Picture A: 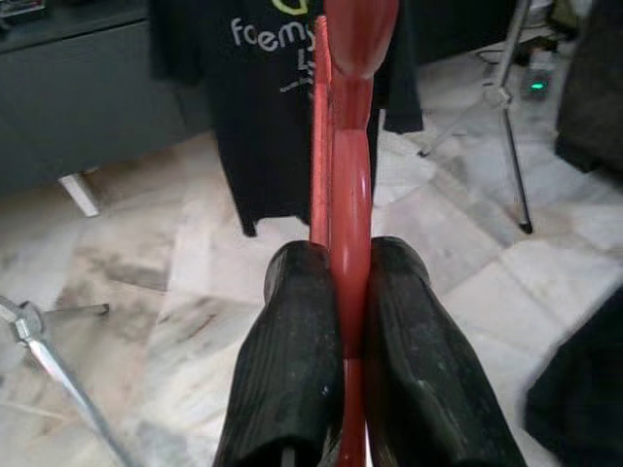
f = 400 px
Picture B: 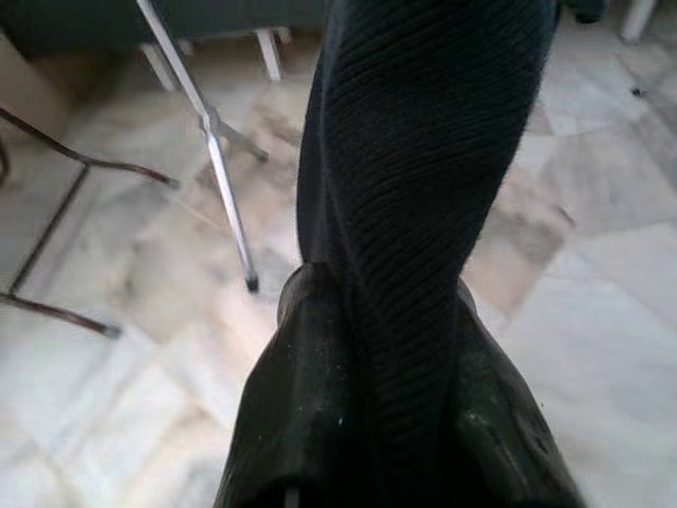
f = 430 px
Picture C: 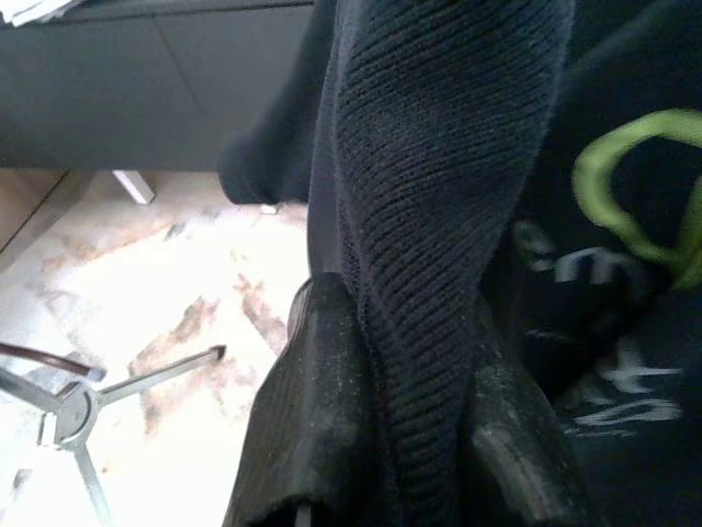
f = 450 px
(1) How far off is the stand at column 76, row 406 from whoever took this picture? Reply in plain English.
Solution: Relative to the camera, the stand at column 76, row 406 sits at a depth of 532 mm.
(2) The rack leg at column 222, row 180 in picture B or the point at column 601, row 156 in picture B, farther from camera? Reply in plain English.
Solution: In terms of distance to the camera, between the rack leg at column 222, row 180 in picture B and the point at column 601, row 156 in picture B the larger belongs to the point at column 601, row 156 in picture B.
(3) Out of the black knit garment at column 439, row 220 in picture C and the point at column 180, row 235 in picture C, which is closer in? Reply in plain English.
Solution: Of the black knit garment at column 439, row 220 in picture C and the point at column 180, row 235 in picture C, the shallower in depth is the black knit garment at column 439, row 220 in picture C.
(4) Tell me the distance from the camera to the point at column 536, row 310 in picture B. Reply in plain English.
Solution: The point at column 536, row 310 in picture B is at a depth of 849 mm.
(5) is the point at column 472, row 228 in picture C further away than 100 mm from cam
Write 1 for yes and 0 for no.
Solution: 0
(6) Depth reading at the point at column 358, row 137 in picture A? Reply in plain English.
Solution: The z-distance from the camera to the point at column 358, row 137 in picture A is 90 mm.
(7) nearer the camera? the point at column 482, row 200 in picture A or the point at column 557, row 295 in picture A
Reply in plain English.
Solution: For the point at column 482, row 200 in picture A versus the point at column 557, row 295 in picture A, closer to the camera is the point at column 557, row 295 in picture A.
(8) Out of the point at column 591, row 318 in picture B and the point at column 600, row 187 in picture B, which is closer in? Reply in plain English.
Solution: Of the point at column 600, row 187 in picture B and the point at column 591, row 318 in picture B, the one nearer the lens is the point at column 591, row 318 in picture B.
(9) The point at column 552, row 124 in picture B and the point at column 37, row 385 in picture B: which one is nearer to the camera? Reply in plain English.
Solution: Of the point at column 552, row 124 in picture B and the point at column 37, row 385 in picture B, the lower depth value goes to the point at column 37, row 385 in picture B.
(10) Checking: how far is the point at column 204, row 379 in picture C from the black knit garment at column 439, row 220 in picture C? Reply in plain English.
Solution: The 3D distance between the point at column 204, row 379 in picture C and the black knit garment at column 439, row 220 in picture C comes to 879 mm.
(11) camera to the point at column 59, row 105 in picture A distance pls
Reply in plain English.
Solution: The depth at the point at column 59, row 105 in picture A is 898 mm.
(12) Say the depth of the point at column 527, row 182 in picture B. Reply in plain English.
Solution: From where the picture was taken, the point at column 527, row 182 in picture B is about 1014 mm away.
